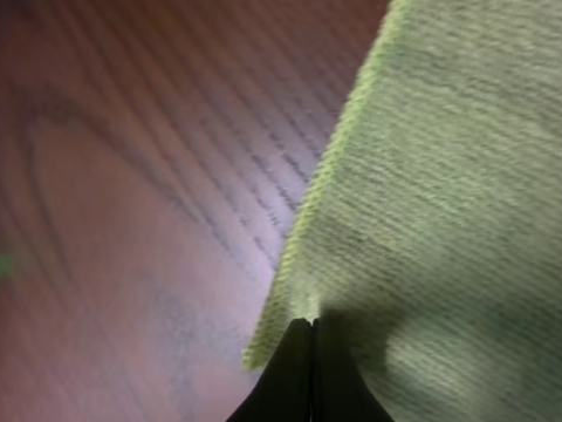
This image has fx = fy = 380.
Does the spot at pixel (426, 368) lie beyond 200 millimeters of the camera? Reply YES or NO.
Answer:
NO
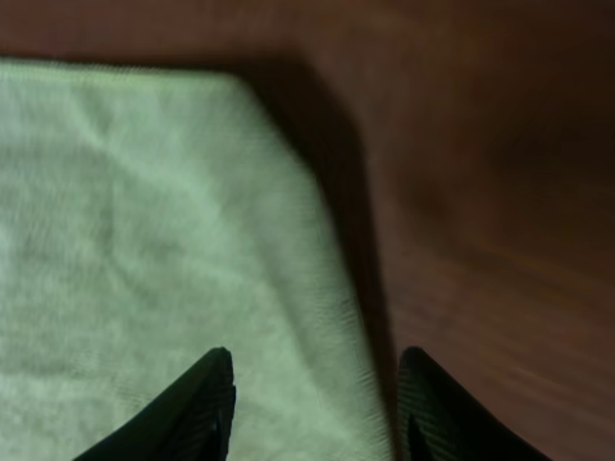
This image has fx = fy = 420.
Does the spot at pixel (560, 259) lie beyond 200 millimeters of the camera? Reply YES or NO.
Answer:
NO
